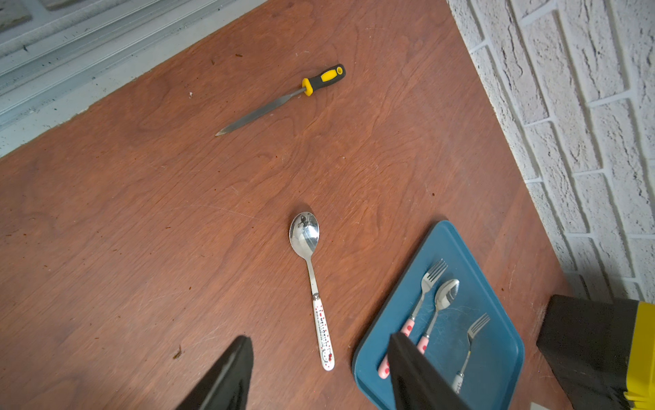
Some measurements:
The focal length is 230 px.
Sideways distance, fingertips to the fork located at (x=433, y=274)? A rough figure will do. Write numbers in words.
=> Right by one hundred seventy-seven millimetres.
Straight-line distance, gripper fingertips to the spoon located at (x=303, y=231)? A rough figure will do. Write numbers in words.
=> One hundred sixty-six millimetres.
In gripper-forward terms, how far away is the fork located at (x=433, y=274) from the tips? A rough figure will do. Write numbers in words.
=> Two hundred twenty-three millimetres.
